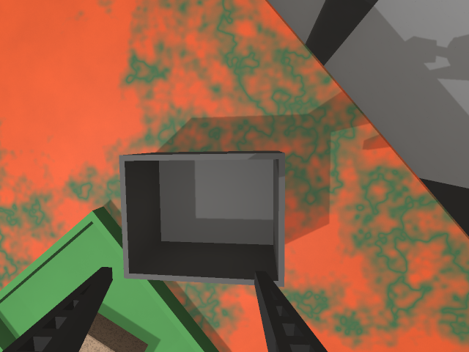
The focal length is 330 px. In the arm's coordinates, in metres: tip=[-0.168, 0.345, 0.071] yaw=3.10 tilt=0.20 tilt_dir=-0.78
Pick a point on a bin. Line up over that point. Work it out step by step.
Bin: at (203, 215)
Spot straight below the gripper: (222, 206)
Gap right in the image ≈ -0.018 m
Gap up in the image ≈ -0.010 m
Image right, in the arm's axes = (cos(yaw), sin(yaw)) = (cos(3.10), sin(3.10)) = (-0.999, 0.042)
Image up, in the arm's axes = (-sin(yaw), cos(yaw)) = (-0.042, -0.999)
Move = gap right × image right + gap up × image up = -0.018 × (-0.999, 0.042) + (-0.010) × (-0.042, -0.999) = (0.018, 0.009) m
New position = tip + move = (-0.168, 0.345) + (0.018, 0.009) = (-0.150, 0.354) m
Distance to move = √(0.018² + 0.009²) = 0.02012 m
Lined up already (within 0.02 m)? 0.02012 ≥ 0.02, so no
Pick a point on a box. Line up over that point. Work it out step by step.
Box: at (111, 338)
Spot straight below the gripper: (222, 206)
Gap right in the image ≈ -0.096 m
Gap up in the image ≈ -0.123 m
Image right, in the arm's axes = (cos(yaw), sin(yaw)) = (cos(3.10), sin(3.10)) = (-0.999, 0.042)
Image up, in the arm's axes = (-sin(yaw), cos(yaw)) = (-0.042, -0.999)
Move = gap right × image right + gap up × image up = -0.096 × (-0.999, 0.042) + (-0.123) × (-0.042, -0.999) = (0.101, 0.119) m
New position = tip + move = (-0.168, 0.345) + (0.101, 0.119) = (-0.067, 0.464) m
Distance to move = √(0.101² + 0.119²) = 0.156 m
Lined up already (within 0.02 m)? 0.156 ≥ 0.02, so no
